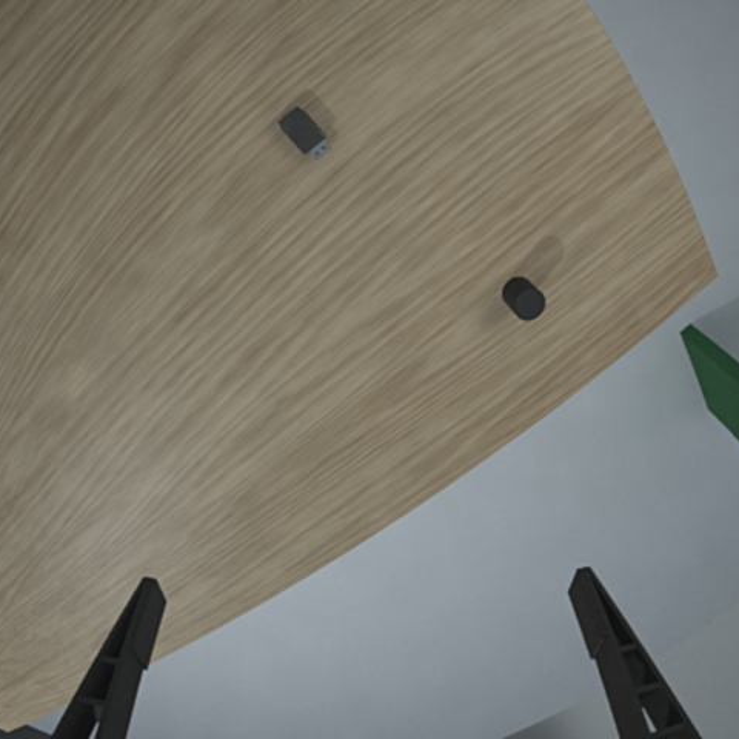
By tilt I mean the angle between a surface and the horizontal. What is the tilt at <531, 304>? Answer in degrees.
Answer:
0
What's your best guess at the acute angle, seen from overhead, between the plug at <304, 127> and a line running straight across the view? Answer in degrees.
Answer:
51
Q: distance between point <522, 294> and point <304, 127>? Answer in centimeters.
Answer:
20.8
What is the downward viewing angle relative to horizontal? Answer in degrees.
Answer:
58
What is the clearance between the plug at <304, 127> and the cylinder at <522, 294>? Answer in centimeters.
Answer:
18.0
